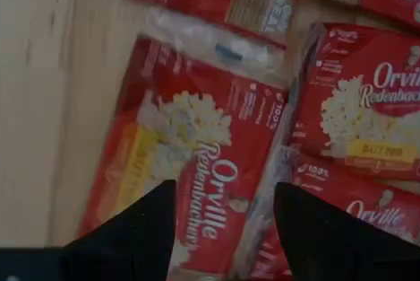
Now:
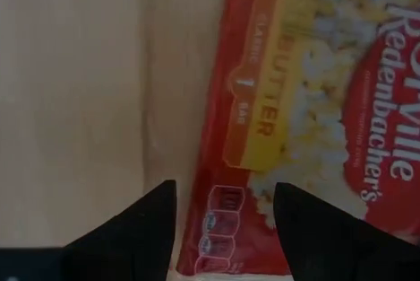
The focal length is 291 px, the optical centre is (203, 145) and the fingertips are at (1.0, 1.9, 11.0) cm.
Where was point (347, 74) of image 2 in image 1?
[177, 175]
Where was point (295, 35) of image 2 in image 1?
[147, 150]
